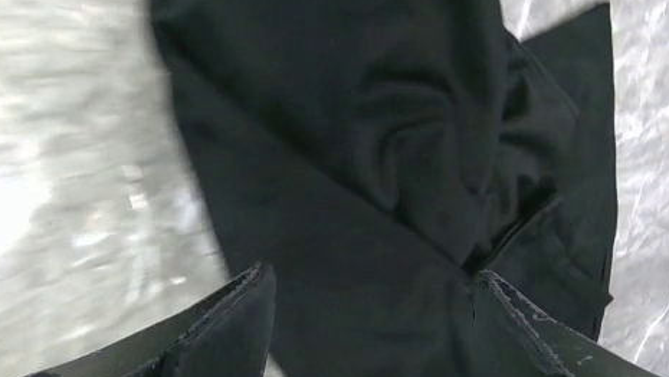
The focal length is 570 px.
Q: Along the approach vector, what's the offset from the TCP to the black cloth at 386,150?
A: 11.4 centimeters.
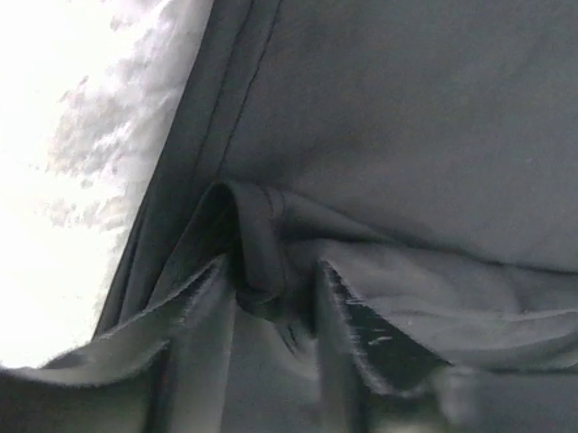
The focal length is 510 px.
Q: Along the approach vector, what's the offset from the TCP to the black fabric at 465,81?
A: 5.4 centimeters.
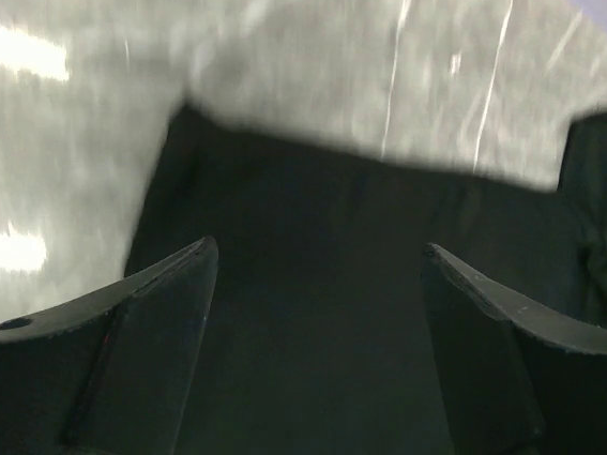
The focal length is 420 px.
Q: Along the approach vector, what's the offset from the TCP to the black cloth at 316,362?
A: 3.2 centimeters.
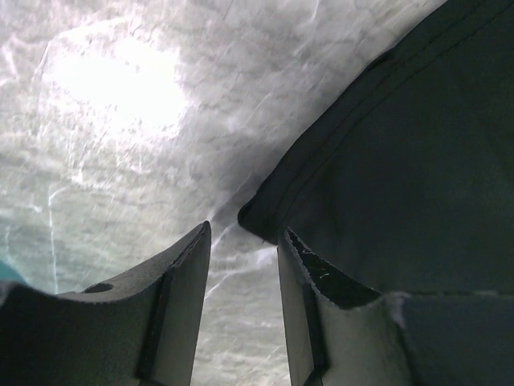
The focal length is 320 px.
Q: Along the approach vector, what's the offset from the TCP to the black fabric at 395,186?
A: 2.2 centimeters.
